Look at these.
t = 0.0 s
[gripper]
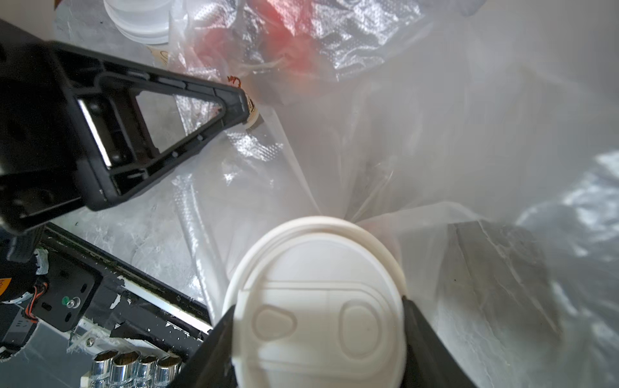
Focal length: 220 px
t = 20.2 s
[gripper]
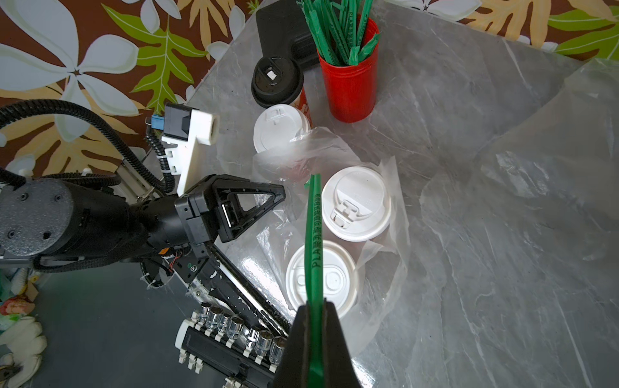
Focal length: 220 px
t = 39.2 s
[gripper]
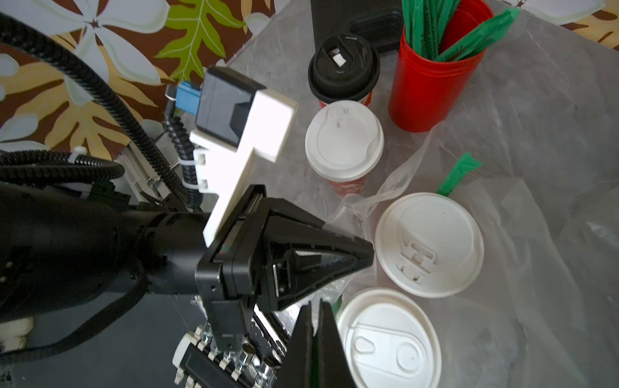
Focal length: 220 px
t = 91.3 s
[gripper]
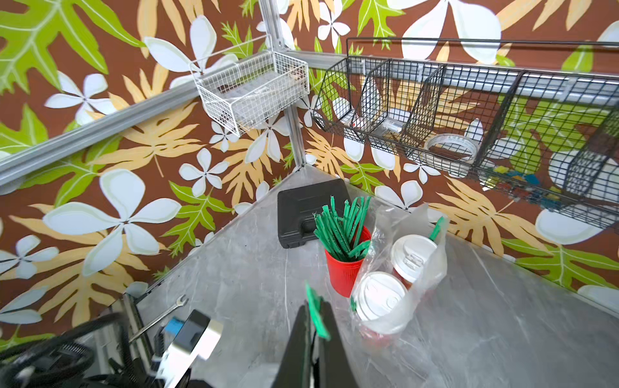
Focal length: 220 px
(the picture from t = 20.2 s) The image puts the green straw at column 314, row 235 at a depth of 11.3 cm.
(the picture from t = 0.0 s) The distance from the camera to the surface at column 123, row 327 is 28.0 cm.
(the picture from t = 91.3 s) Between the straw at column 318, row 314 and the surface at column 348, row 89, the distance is 60.0 cm.
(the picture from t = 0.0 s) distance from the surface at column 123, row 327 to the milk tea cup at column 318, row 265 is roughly 34.0 cm
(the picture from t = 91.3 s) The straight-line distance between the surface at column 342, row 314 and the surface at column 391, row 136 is 40.1 cm.
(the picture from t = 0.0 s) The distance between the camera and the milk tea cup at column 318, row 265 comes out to 8.4 cm.
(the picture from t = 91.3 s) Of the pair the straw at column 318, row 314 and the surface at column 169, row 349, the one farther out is the surface at column 169, row 349.
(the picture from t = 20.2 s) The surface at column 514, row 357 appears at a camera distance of 33.6 cm.
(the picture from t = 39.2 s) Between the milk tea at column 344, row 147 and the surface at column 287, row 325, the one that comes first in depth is the milk tea at column 344, row 147.
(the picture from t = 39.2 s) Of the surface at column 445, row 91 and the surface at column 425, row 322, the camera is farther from the surface at column 445, row 91.
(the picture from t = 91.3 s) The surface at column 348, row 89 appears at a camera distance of 59.0 cm.
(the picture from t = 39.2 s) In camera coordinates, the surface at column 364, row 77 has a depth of 25.1 cm.
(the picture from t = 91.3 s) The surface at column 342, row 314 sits 51.2 cm from the camera.
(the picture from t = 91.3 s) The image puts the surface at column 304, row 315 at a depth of 8.5 cm.
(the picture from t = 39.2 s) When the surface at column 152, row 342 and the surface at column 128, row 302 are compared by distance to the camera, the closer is the surface at column 128, row 302.
